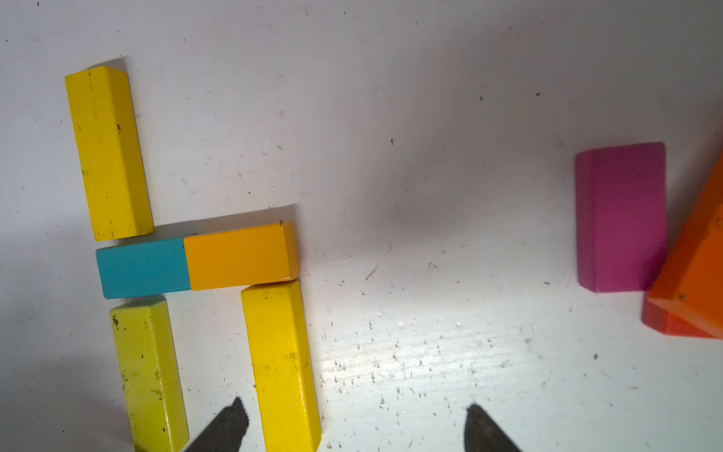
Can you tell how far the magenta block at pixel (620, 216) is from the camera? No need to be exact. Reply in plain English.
Looking through the camera, the magenta block at pixel (620, 216) is about 6 in away.

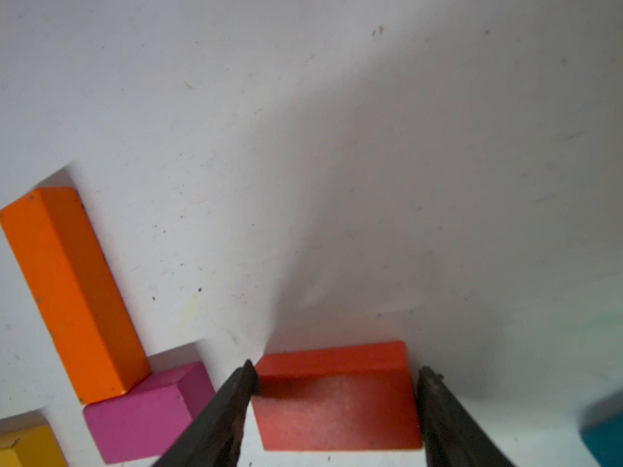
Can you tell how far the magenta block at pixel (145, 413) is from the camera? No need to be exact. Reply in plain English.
Looking through the camera, the magenta block at pixel (145, 413) is about 5 in away.

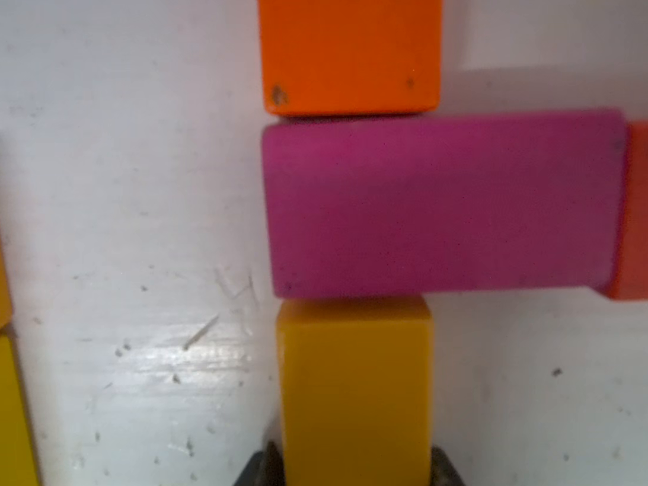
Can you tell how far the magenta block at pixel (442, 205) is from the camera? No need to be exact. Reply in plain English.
Looking through the camera, the magenta block at pixel (442, 205) is about 3 in away.

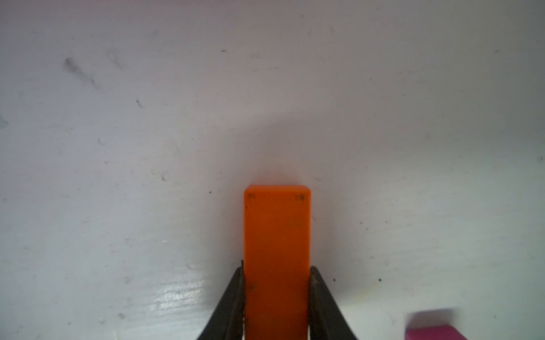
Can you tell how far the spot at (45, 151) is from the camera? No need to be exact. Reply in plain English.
Looking through the camera, the spot at (45, 151) is about 3 in away.

